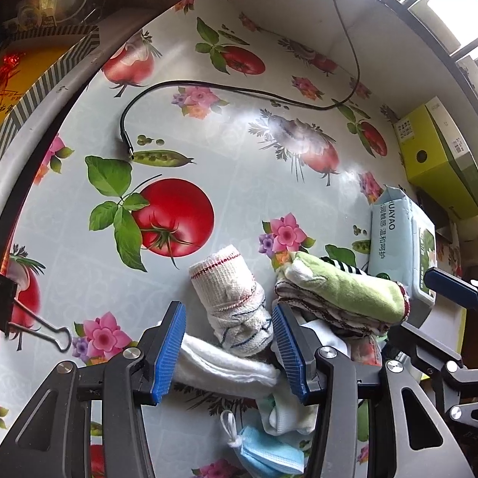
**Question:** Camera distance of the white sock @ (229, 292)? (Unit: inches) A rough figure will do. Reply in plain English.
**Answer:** The white sock @ (229, 292) sits 6 inches from the camera.

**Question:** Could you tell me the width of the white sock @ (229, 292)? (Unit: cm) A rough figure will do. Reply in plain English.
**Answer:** The estimated width of the white sock @ (229, 292) is 4 centimetres.

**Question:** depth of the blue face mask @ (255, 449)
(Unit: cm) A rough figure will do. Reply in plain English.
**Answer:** In this image, the depth of the blue face mask @ (255, 449) is roughly 15 centimetres.

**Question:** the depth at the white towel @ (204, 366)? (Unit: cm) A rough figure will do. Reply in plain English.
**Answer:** The white towel @ (204, 366) appears at a camera distance of 15 centimetres.

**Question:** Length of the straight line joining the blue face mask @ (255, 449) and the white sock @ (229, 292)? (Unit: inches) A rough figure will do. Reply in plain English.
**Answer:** The vector from the blue face mask @ (255, 449) to the white sock @ (229, 292) has a length of 6 inches.

